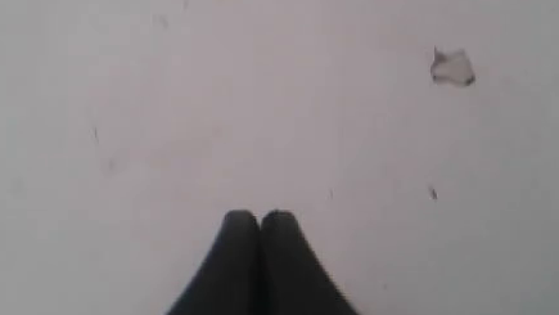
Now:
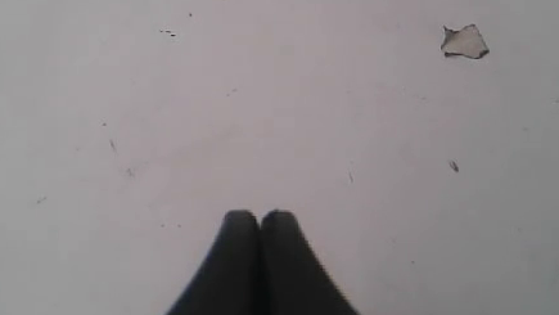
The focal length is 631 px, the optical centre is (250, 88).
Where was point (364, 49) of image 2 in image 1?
[353, 62]
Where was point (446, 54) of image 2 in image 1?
[434, 77]
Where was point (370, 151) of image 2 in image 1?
[350, 167]
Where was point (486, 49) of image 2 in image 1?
[473, 76]
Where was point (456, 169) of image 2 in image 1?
[435, 196]
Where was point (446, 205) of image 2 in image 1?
[421, 230]
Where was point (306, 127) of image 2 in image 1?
[288, 136]
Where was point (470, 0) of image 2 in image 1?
[463, 25]
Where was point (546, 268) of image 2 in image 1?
[513, 304]
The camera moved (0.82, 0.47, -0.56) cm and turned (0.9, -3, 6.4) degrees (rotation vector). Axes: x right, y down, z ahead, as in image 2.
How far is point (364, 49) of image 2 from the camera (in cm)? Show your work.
In image 1: (353, 62)
Lens distortion: small
With the camera's turn undone = (353, 62) rotated by (-0.9, 3, -6.4) degrees = (384, 58)
Parallax in x = 384 - 364 = 20 px
Pixels from centre = 384 - 250 = 134 px
Depth = (focal length * move right - pixels from centre * move ahead) / parallax = (631 * 0.82 - 134 * (-0.56)) / 20 = (517.42 - (-75.04)) / 20 = 592.46 / 20 = 29.6 cm
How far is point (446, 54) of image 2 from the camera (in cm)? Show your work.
In image 1: (434, 77)
Lens distortion: small
With the camera's turn undone = (434, 77) rotated by (-0.9, 3, -6.4) degrees = (468, 64)
Parallax in x = 468 - 446 = 22 px
Pixels from centre = 468 - 250 = 218 px
Depth = (focal length * move right - pixels from centre * move ahead) / parallax = (631 * 0.82 - 218 * (-0.56)) / 22 = (517.42 - (-122.08)) / 22 = 639.5 / 22 = 29.1 cm
